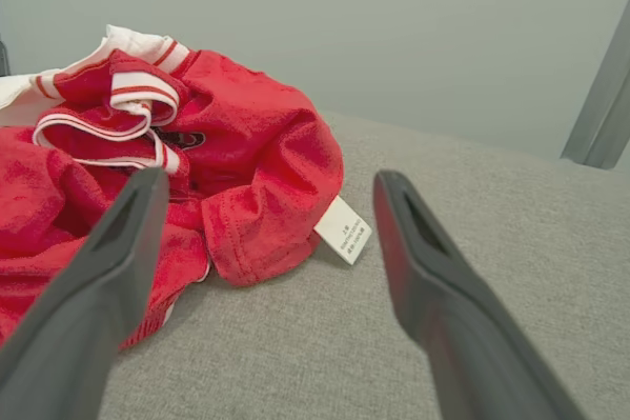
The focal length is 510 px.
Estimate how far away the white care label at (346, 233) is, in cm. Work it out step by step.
Actual span: about 3.0 cm
Endpoints: (326, 212), (362, 249)
Span in the image = sqrt((362 - 326)^2 + (249 - 212)^2) = 52 px
Depth = focal length * actual span / span in the image = 510 * 3.0 / 52 = 29.4 cm
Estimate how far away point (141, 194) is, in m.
0.096
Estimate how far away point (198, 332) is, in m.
0.253
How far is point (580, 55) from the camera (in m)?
0.672
